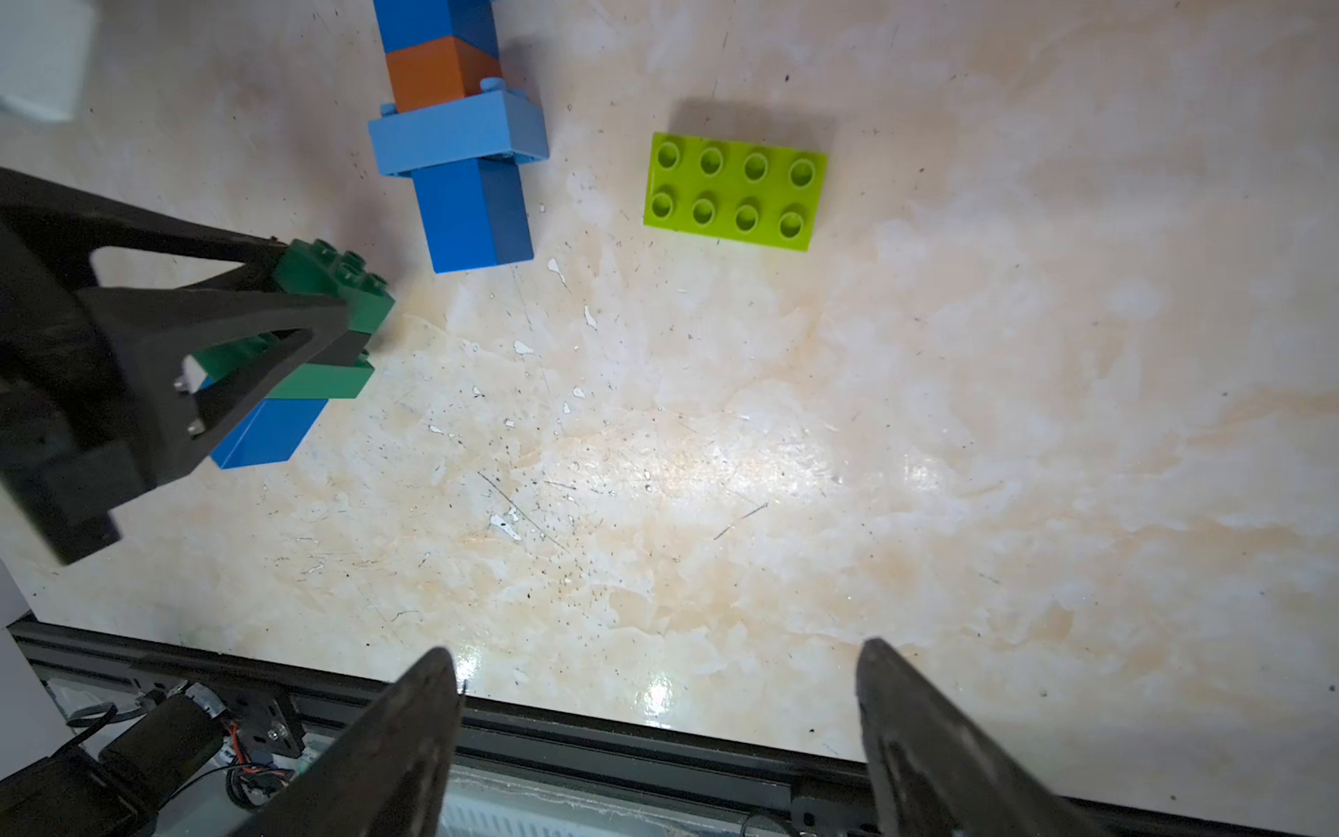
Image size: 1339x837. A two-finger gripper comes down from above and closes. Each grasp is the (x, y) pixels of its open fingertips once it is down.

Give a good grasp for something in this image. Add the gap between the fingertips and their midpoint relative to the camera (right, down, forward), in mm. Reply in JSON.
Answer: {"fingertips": [[720, 268], [747, 112]], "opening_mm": 54, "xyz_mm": [32, -77, 186]}

